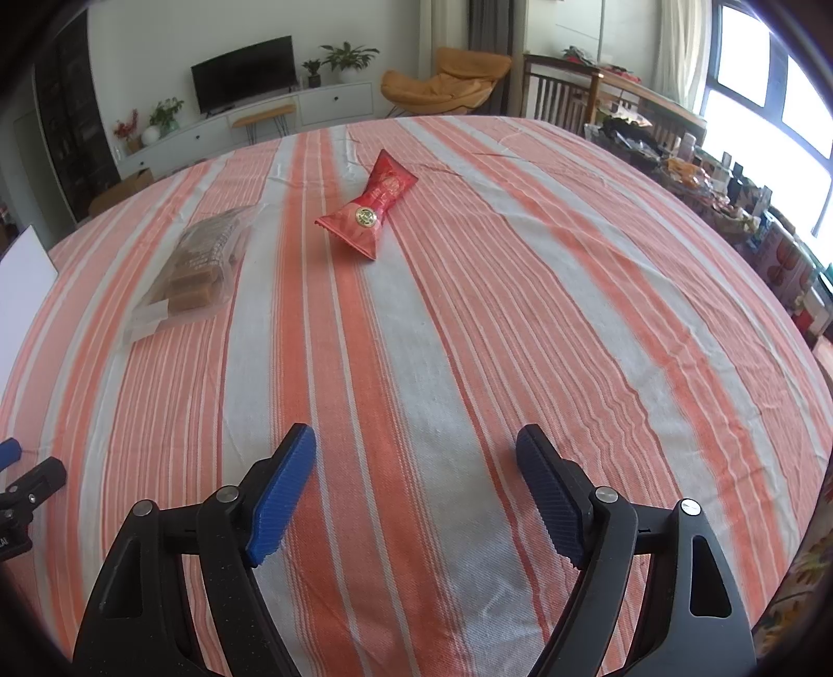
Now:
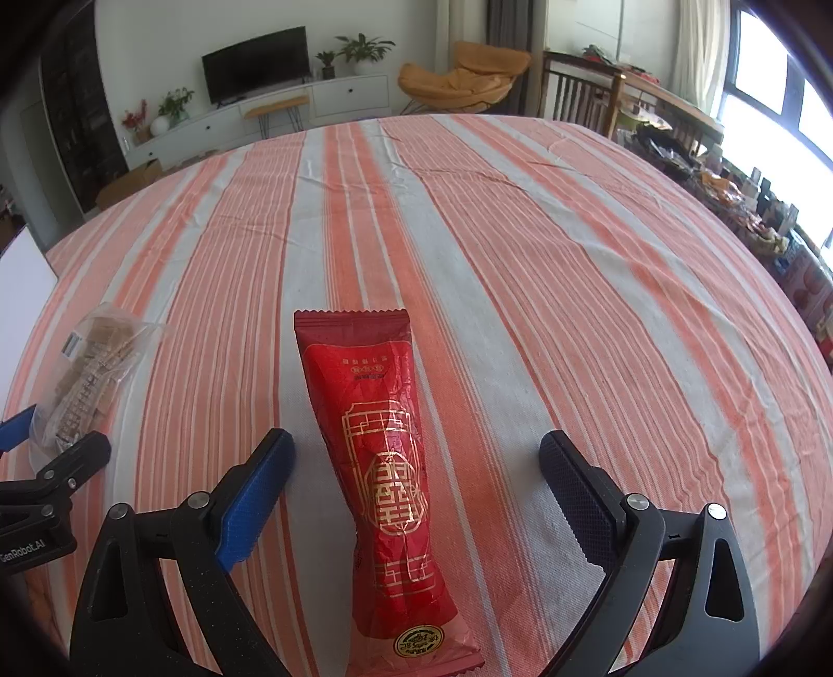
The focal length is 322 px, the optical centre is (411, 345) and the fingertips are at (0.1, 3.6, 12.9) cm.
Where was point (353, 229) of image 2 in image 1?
[305, 216]
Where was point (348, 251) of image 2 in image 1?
[298, 234]
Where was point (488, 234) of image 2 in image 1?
[417, 213]
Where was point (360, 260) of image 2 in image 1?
[306, 243]
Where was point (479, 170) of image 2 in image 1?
[423, 162]
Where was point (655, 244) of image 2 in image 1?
[588, 213]
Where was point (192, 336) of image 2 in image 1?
[181, 322]
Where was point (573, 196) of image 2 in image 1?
[509, 178]
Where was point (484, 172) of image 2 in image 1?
[428, 163]
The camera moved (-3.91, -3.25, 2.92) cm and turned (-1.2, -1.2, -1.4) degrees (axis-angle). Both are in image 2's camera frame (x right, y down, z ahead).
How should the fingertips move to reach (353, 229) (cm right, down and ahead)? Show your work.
Same point in image 1: (305, 216)
Lens distortion: too large to triangulate
Estimated depth ≈ 20.2 cm
Right of the camera ≈ -3.9 cm
Down from the camera ≈ -7.7 cm
Offset = (right, down, depth) - fingertips = (-3.9, -7.7, 20.2) - (0.1, 3.6, 12.9) = (-4.0, -11.3, 7.3) cm
Between the fingers? no
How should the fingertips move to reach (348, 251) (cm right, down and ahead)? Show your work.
Same point in image 1: (298, 234)
Lens distortion: too large to triangulate
Estimated depth ≈ 18.8 cm
Right of the camera ≈ -3.9 cm
Down from the camera ≈ -5.7 cm
Offset = (right, down, depth) - fingertips = (-3.9, -5.7, 18.8) - (0.1, 3.6, 12.9) = (-4.0, -9.3, 5.9) cm
Between the fingers? no
